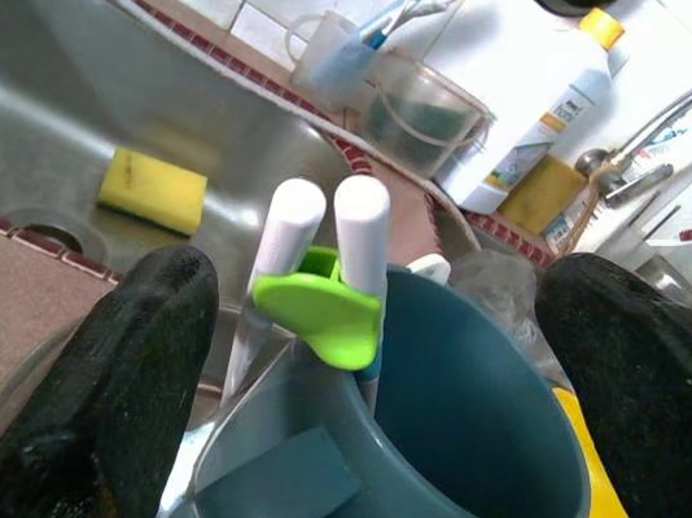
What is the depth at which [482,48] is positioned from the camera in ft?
1.854

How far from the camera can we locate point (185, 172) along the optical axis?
21.00 inches

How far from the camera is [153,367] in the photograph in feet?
0.232

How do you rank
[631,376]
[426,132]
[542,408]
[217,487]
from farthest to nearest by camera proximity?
[426,132] > [542,408] > [217,487] > [631,376]

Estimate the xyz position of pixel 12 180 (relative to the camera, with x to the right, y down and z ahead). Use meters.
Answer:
(-0.291, -0.068, 0.446)

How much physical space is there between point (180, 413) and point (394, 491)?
46mm

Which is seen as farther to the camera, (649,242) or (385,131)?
(649,242)

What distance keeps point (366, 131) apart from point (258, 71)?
12.3 centimetres

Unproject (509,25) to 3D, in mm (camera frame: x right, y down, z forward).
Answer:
(177, -254, 551)

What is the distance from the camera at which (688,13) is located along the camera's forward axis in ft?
1.808

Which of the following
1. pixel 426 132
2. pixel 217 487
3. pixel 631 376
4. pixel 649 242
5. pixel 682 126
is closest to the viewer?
pixel 631 376

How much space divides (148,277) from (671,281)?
2.420 ft

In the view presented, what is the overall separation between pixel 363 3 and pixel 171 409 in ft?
1.776

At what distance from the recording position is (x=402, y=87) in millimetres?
481

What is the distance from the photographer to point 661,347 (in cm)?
7.1

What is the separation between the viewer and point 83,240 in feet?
1.470

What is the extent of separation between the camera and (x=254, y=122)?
510 mm

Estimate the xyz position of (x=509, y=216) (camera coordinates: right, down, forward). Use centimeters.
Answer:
(20.6, -5.4, 65.2)

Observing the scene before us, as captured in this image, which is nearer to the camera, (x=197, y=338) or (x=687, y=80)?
(x=197, y=338)

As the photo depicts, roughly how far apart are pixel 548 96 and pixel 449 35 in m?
0.134

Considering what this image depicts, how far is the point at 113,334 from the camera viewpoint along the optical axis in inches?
2.65

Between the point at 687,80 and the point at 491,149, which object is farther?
the point at 687,80
